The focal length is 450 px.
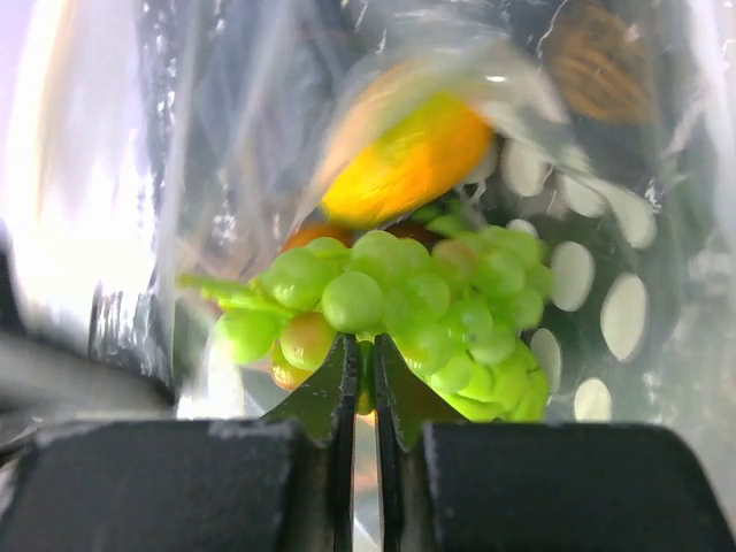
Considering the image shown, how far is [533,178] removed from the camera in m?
0.229

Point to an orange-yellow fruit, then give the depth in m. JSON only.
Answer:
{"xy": [403, 161], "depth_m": 0.231}

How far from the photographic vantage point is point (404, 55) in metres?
0.271

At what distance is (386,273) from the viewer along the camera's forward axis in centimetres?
16.5

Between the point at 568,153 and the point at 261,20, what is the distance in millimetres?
244

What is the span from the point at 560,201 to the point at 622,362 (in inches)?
3.29

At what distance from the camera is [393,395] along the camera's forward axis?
0.297 ft

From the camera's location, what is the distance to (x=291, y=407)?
3.32 inches

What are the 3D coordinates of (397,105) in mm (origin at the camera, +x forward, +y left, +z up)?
(228, -13, 89)

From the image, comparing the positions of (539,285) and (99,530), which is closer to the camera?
(99,530)

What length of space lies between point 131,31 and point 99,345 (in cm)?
66.2

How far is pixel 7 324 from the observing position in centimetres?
7.9

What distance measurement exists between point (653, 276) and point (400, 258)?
11.7cm

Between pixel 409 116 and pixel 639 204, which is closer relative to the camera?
pixel 639 204

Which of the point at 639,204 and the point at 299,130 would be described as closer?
the point at 639,204

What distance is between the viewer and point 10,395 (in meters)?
0.092

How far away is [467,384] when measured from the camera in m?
0.187

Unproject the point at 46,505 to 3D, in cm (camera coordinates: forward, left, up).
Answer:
(3.0, 2.2, -1.5)
